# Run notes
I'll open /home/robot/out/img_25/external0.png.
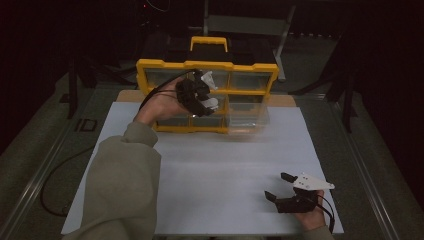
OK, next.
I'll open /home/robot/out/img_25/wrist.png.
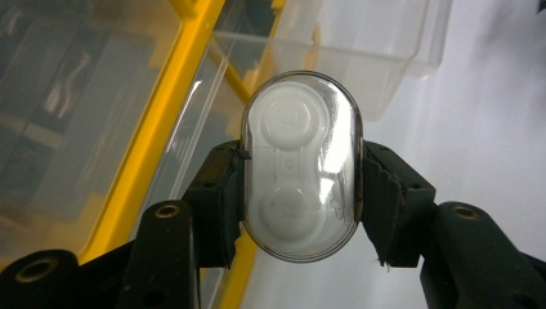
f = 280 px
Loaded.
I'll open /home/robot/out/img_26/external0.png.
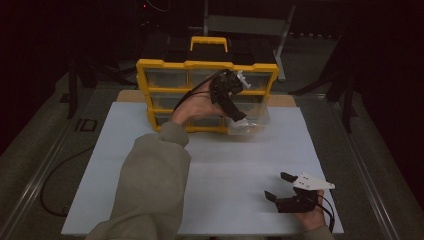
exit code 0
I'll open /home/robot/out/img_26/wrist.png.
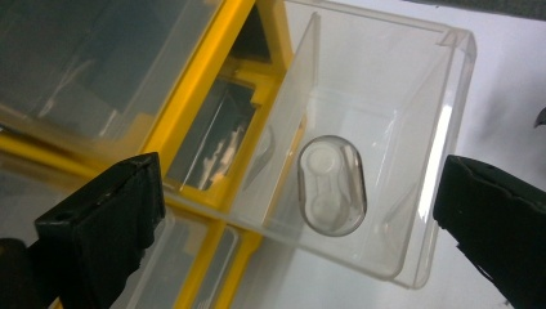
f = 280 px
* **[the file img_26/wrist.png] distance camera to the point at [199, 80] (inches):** 4.9
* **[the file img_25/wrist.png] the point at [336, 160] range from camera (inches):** 3.3
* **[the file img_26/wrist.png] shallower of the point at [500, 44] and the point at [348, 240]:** point at [348, 240]
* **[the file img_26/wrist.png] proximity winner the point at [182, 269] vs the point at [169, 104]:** point at [169, 104]
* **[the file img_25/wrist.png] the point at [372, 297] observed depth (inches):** 10.8
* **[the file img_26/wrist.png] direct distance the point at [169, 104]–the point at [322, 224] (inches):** 4.3
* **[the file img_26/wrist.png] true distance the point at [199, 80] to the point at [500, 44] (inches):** 15.0
